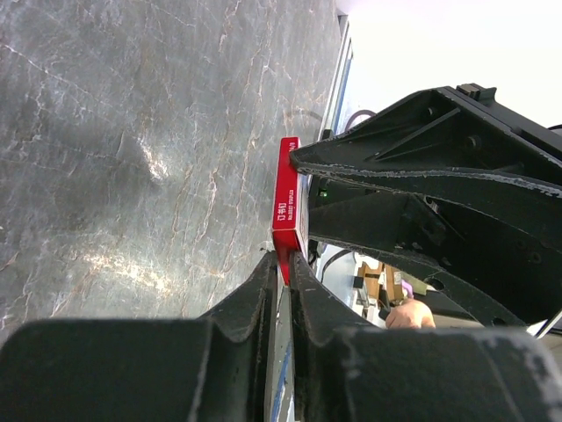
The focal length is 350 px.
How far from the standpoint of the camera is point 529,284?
14.8 centimetres

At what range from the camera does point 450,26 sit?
1.705ft

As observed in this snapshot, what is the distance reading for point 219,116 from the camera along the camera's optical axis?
0.219m

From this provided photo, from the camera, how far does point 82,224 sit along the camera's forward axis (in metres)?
0.134

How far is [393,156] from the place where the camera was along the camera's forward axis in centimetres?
15.4

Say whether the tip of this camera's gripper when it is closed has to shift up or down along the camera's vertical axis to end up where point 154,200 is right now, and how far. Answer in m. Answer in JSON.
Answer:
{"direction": "up", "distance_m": 0.025}

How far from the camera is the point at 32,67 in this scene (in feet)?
0.363

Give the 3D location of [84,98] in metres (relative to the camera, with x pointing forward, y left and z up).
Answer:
(0.129, 0.076, 0.043)

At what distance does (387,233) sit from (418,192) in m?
0.042

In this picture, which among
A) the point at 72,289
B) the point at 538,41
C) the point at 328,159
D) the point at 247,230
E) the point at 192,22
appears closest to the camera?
the point at 72,289

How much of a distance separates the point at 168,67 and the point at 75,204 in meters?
0.083

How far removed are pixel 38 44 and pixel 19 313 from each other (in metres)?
0.089

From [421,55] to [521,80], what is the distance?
0.176 meters

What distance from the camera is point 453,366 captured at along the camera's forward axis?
0.031m

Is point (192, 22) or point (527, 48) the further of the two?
point (527, 48)

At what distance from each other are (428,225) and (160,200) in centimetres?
14.1

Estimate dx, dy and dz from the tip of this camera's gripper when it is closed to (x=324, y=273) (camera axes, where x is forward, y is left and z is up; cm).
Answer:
(39.8, -6.3, -7.9)

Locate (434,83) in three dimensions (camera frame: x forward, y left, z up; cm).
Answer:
(62.5, -27.0, 23.5)

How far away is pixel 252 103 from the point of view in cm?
26.2

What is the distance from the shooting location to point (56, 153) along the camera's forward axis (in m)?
0.121

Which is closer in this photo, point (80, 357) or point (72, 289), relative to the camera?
point (80, 357)

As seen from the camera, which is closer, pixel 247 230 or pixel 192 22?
pixel 192 22

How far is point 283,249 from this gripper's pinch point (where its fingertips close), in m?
0.004

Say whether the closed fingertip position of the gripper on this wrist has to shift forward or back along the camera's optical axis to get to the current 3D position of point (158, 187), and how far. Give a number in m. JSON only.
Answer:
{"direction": "forward", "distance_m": 0.023}

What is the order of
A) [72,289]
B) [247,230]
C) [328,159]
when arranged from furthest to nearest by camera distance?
[247,230]
[328,159]
[72,289]

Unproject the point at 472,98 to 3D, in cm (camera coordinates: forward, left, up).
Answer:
(16.1, -8.8, 5.3)

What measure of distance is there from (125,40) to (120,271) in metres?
0.100
